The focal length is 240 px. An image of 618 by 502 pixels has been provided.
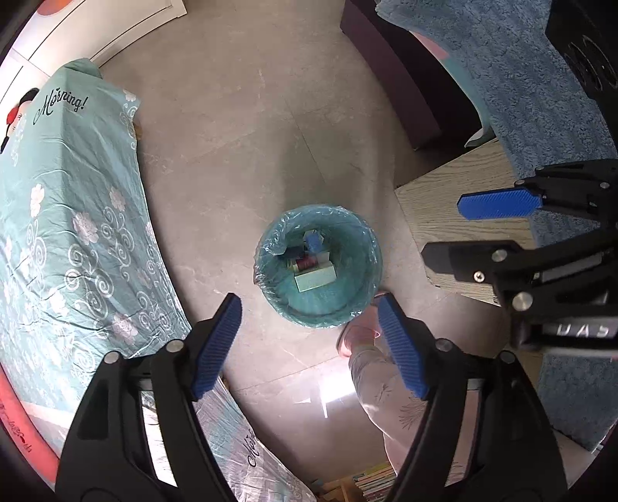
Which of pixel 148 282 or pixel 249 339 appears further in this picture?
pixel 249 339

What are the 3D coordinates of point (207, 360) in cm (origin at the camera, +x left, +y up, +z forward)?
(3.7, -4.3, 7.2)

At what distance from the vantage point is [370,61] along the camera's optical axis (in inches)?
26.68

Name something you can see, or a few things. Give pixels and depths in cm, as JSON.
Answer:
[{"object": "lined bin", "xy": [319, 267], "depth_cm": 63.6}]

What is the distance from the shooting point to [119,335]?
12.25 inches

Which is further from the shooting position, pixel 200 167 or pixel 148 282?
pixel 200 167

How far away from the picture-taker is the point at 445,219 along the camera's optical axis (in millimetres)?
507

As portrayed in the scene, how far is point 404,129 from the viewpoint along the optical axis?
2.365 ft

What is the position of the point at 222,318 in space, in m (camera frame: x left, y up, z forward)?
(0.038, -0.033, 0.093)

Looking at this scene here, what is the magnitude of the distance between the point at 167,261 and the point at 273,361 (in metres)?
0.48

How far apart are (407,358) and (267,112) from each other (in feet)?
2.66

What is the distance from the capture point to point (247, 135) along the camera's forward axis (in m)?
0.70

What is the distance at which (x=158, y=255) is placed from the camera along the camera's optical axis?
1.857 ft

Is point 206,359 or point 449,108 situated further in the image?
point 449,108

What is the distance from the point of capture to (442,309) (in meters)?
0.76

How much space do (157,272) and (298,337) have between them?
0.47m

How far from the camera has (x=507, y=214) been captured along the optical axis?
4.15 inches

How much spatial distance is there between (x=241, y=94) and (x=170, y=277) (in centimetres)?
67.1
